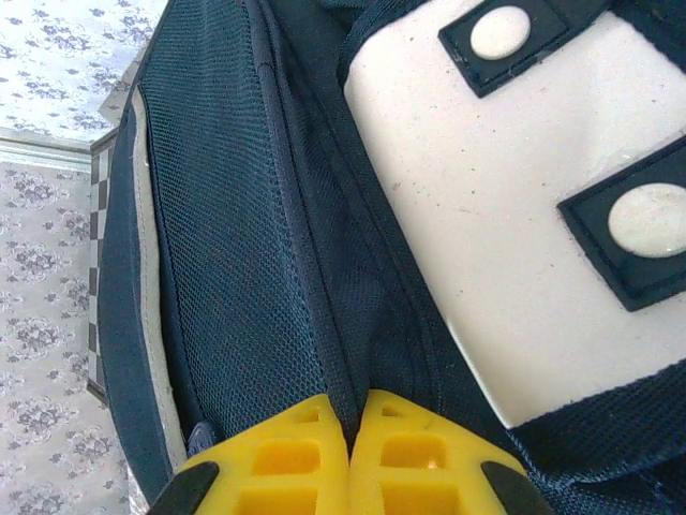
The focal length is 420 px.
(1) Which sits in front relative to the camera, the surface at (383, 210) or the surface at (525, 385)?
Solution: The surface at (525, 385)
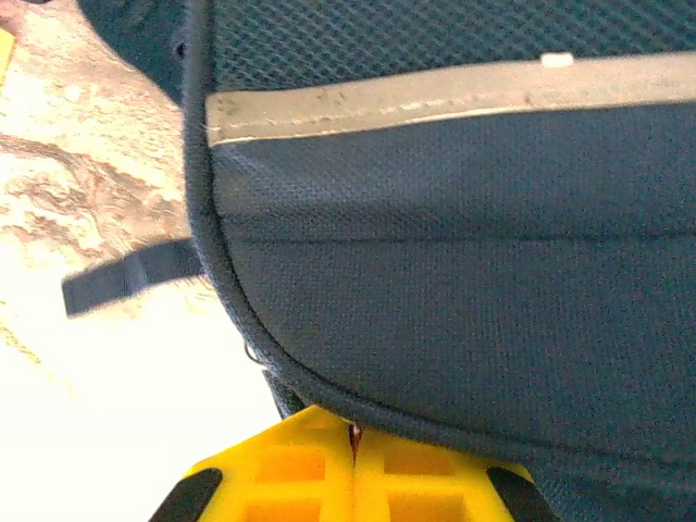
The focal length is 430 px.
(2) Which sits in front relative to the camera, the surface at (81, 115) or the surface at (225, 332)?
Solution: The surface at (225, 332)
